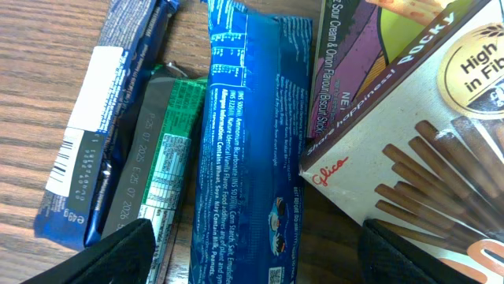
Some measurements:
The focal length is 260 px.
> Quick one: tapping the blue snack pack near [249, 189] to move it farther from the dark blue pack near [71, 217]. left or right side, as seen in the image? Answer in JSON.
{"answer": "left"}
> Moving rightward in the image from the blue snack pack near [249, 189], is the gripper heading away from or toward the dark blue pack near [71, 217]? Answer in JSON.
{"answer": "away from"}
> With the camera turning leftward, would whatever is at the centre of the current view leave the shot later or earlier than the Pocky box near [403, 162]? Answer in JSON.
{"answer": "later"}
